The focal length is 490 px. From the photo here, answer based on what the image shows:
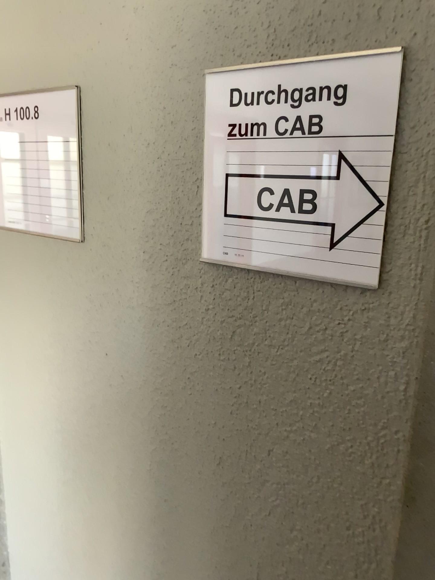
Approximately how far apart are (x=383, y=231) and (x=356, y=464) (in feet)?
0.81

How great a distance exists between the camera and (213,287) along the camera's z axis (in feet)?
1.93

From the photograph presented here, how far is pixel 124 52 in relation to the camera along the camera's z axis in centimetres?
61

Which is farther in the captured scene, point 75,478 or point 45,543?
point 45,543

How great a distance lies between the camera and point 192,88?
0.56 metres

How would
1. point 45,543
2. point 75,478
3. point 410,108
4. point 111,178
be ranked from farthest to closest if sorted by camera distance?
1. point 45,543
2. point 75,478
3. point 111,178
4. point 410,108

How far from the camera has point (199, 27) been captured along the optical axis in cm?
54

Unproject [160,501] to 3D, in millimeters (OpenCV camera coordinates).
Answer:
(-80, 313, 700)

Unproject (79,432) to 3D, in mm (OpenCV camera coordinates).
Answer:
(-224, 243, 792)

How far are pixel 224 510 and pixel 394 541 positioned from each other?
0.22 meters

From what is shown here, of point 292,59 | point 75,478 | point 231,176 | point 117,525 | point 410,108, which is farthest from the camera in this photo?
point 75,478

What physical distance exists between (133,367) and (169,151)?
0.99ft

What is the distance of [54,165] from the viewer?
2.36 feet

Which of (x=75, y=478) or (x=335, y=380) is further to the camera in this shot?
(x=75, y=478)

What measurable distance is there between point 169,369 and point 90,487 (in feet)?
0.99

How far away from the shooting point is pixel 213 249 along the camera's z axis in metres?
0.57

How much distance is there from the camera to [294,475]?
0.56 m

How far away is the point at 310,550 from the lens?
1.83 feet

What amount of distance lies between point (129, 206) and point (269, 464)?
0.37 metres

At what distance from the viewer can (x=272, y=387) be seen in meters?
0.56

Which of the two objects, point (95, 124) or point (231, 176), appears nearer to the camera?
point (231, 176)

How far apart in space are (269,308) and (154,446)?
0.29m

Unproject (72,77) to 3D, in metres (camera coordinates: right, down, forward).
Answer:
(-0.20, -0.29, 0.67)
